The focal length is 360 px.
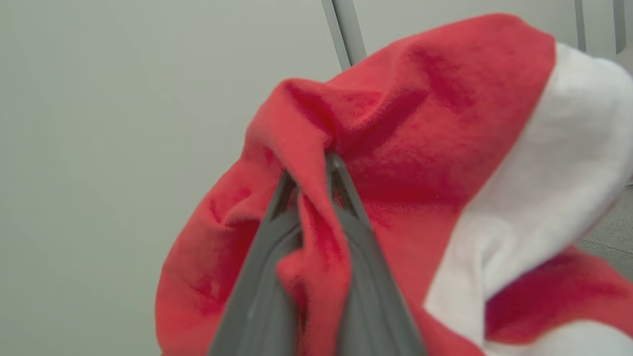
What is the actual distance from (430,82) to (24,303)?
63.6 cm

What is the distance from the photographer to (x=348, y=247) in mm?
68

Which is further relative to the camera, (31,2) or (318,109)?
(31,2)

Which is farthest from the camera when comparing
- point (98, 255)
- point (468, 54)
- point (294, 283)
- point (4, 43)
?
point (98, 255)

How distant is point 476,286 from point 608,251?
441 mm

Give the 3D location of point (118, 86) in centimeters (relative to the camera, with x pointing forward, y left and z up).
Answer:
(51.2, 29.1, 13.5)

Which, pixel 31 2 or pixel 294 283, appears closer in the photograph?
pixel 294 283

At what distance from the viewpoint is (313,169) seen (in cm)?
8.2

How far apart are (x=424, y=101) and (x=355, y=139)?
0.068ft

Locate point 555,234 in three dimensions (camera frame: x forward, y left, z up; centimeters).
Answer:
(8.2, -5.6, -1.3)

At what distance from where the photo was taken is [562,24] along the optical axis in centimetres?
123.3

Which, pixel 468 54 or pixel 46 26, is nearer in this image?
pixel 468 54

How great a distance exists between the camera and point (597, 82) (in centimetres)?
7.8

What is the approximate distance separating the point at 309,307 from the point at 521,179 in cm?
5.9

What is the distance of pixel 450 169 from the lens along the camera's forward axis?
0.292 ft

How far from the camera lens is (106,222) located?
0.54 meters

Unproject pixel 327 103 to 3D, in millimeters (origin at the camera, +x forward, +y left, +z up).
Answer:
(95, -3, 20)

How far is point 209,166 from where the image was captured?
0.61 m

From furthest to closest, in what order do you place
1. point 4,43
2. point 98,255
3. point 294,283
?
point 98,255 → point 4,43 → point 294,283

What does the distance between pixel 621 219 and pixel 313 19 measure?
1.893 ft

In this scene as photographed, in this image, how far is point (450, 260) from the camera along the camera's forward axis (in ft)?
0.28

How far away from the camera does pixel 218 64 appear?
23.06 inches

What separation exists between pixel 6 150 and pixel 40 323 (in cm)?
25.3
